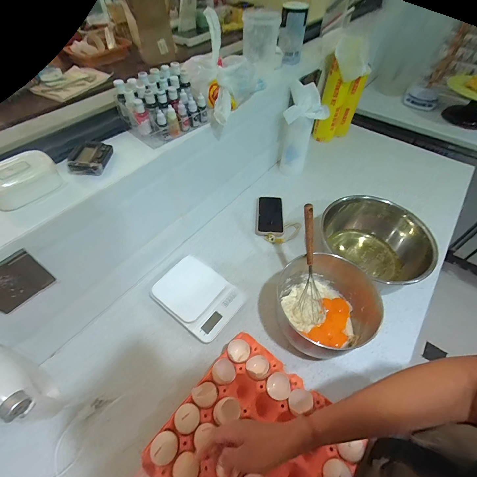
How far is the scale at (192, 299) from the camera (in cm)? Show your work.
Edge pixels: (167, 271), (227, 323)
Physical size across the line of sight ≈ 19.3 cm
Size in pixels = √((227 - 167)² + (323 - 271)²) = 79 px
Focal length ≈ 260 px
Distance = focal length · physical size / size in pixels = 260 · 19.3 / 79 = 63.5 cm
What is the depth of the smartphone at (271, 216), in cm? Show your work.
Edge pixels: (266, 197), (266, 235)
Physical size across the line of sight ≈ 11.9 cm
Size in pixels = 235 - 197 = 38 px
Distance = focal length · physical size / size in pixels = 260 · 11.9 / 38 = 81.4 cm
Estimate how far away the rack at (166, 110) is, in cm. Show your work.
Edge pixels: (132, 133), (204, 98)
Physical size across the line of sight ≈ 17.2 cm
Size in pixels = √((204 - 132)² + (133 - 98)²) = 80 px
Distance = focal length · physical size / size in pixels = 260 · 17.2 / 80 = 55.9 cm
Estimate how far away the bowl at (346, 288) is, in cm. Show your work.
Edge pixels: (276, 308), (383, 308)
Physical size across the line of sight ≈ 23.8 cm
Size in pixels = 383 - 276 = 107 px
Distance = focal length · physical size / size in pixels = 260 · 23.8 / 107 = 57.8 cm
